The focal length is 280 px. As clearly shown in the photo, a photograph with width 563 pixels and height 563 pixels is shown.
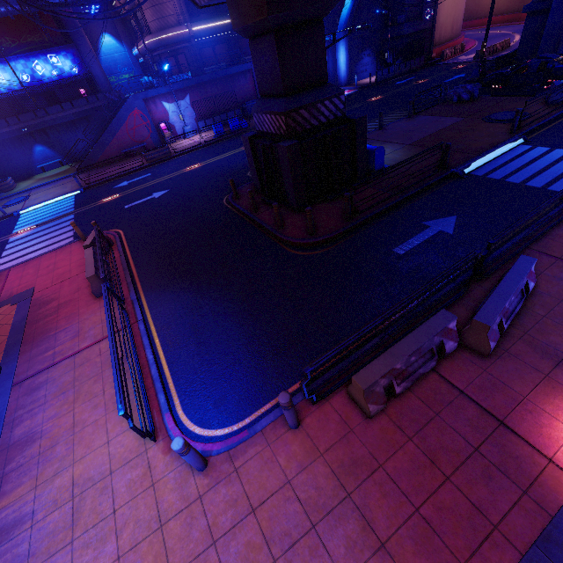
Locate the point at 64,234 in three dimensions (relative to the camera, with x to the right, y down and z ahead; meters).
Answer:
(-12.41, -2.69, 16.11)

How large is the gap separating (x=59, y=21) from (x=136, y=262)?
43536mm

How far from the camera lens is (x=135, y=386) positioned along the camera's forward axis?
628 centimetres

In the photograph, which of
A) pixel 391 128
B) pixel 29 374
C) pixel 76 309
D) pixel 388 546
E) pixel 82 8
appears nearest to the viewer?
pixel 388 546

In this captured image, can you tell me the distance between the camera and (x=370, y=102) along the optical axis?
85.5 ft

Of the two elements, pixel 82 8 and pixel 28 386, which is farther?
pixel 82 8

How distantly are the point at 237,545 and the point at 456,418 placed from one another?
4178mm

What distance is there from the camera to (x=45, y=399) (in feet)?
23.4

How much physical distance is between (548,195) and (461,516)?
10.9m

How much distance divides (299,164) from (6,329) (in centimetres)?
1208

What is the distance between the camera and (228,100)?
30375 mm

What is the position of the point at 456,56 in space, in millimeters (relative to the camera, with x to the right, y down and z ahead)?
(22463, -28769, 36031)

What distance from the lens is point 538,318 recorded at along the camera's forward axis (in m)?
6.15

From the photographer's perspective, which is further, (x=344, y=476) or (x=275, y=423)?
(x=275, y=423)

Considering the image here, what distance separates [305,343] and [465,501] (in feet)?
13.1

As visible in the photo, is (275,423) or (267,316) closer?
(275,423)

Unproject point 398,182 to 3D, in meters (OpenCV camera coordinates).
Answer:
(5.11, -4.34, 12.34)

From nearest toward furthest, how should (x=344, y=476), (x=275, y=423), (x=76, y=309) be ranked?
(x=344, y=476) < (x=275, y=423) < (x=76, y=309)

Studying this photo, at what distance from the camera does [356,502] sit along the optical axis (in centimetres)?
439

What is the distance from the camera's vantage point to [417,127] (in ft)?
57.4

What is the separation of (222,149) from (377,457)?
24726mm

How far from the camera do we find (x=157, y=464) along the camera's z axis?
5.42 meters

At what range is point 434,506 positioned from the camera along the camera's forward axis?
4.18 meters
